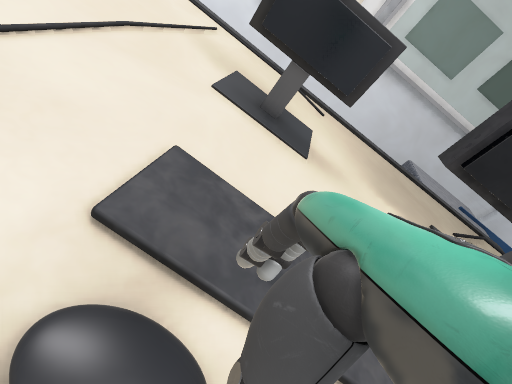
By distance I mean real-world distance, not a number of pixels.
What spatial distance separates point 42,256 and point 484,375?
1.053 ft

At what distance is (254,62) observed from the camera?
3.589 feet

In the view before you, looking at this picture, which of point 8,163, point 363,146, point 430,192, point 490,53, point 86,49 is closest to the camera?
point 8,163

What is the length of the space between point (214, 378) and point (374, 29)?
0.739 meters

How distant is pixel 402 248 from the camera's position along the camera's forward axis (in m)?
0.081

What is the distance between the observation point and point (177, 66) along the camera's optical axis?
0.679m

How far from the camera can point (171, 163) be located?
16.32 inches

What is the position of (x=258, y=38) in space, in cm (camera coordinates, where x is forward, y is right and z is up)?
(252.2, 2.3, 140.9)

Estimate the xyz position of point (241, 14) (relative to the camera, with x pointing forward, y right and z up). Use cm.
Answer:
(245.3, -12.9, 158.5)

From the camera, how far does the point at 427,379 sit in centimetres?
6.1

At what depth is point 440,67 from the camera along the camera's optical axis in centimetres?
226.7

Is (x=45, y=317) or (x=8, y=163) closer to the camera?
(x=45, y=317)

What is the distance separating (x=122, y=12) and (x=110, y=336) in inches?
30.70

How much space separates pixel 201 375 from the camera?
0.840ft

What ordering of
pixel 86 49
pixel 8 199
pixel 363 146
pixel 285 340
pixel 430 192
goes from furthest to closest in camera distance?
1. pixel 430 192
2. pixel 363 146
3. pixel 86 49
4. pixel 8 199
5. pixel 285 340

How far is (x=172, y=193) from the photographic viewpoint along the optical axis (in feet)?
1.237

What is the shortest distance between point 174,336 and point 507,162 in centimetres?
81.3

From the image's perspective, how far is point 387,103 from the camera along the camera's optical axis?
2.557 metres

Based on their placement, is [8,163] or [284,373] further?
[8,163]

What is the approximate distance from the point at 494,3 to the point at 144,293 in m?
2.919

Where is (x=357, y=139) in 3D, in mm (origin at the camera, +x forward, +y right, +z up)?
(1242, 459, 237)

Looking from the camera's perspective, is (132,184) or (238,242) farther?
(238,242)

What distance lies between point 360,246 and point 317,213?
37 mm
